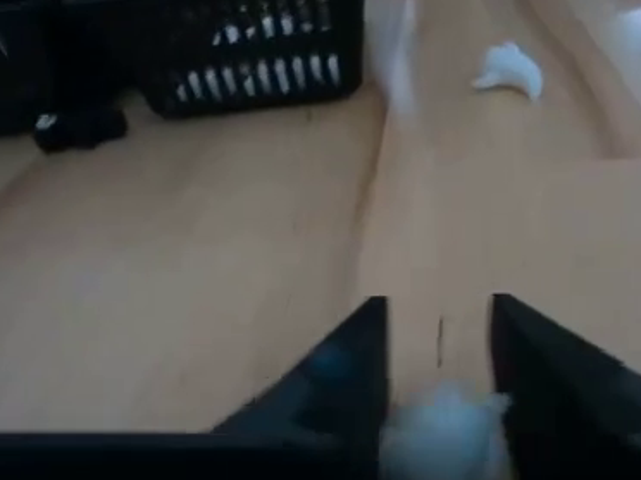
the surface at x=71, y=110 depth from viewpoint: 24 cm.
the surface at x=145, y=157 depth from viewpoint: 22 cm.
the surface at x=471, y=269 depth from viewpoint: 14 cm.
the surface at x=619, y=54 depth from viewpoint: 22 cm.
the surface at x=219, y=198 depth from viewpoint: 19 cm.
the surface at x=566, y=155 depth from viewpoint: 17 cm.
